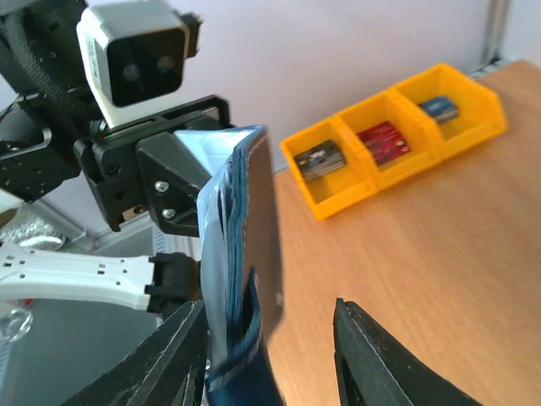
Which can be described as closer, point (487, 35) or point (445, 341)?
point (445, 341)

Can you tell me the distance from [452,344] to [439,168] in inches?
11.94

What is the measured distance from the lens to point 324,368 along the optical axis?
463 millimetres

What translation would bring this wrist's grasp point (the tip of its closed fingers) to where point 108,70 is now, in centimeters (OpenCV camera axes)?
(-7.3, -9.3, 5.4)

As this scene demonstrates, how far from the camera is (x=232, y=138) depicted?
0.480 feet

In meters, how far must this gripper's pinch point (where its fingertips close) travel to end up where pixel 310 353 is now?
0.434

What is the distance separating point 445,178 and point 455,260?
157 mm

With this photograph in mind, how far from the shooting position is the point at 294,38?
607 mm

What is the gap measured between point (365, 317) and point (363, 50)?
68.8 centimetres

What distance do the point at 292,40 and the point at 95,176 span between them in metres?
0.524

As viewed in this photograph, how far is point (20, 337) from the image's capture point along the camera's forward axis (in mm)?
684

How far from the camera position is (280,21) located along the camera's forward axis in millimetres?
581

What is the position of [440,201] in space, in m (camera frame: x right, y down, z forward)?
(0.290, 0.002, 0.554)

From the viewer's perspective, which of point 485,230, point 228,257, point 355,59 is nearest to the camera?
point 228,257

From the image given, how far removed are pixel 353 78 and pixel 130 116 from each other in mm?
602

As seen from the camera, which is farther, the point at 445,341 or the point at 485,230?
the point at 485,230

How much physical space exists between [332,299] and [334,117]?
13.74 inches

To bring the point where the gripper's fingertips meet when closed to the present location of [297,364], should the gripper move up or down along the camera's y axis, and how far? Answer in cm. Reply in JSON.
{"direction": "down", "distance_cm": 20.4}

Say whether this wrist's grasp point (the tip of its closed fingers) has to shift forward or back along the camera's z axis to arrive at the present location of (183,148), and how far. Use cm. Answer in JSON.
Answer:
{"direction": "forward", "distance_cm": 8.6}

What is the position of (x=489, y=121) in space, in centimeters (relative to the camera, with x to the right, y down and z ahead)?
(38.4, -13.8, 57.2)

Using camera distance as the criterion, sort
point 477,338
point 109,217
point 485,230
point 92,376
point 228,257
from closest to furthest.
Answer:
point 228,257 < point 109,217 < point 477,338 < point 485,230 < point 92,376

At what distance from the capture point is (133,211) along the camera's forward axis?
0.704ft

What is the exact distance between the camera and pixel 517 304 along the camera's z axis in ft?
1.410

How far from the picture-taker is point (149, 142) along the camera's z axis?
0.181 meters

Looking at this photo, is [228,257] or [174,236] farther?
[174,236]

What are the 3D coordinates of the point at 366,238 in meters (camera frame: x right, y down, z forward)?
(0.166, 0.063, 0.561)

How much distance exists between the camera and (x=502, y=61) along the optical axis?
0.725 metres
